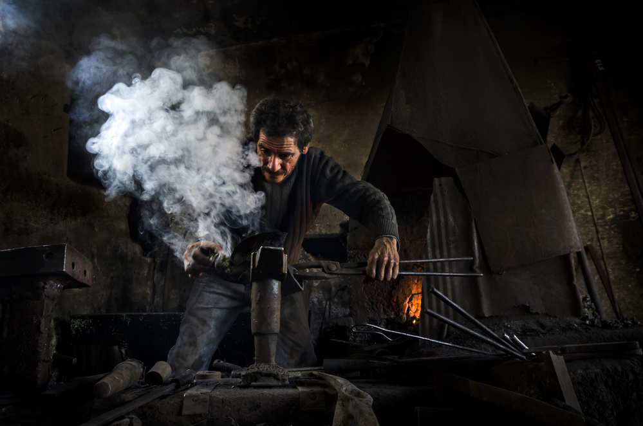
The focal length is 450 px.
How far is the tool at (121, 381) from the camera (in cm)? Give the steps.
Opposite edges: (93, 390), (144, 366)
Actual size across the line of sight ≈ 13.2 cm
Size in the image = √((144 - 93)² + (390 - 366)²) = 56 px
Depth = focal length × actual size / size in the image = 450 × 13.2 / 56 = 106.1 cm
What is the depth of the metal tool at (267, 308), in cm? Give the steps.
Opposite edges: (264, 246), (263, 386)
Actual size across the line of sight ≈ 36.8 cm
Size in the image = √((264 - 263)² + (386 - 246)²) = 140 px
Depth = focal length × actual size / size in the image = 450 × 36.8 / 140 = 118.3 cm
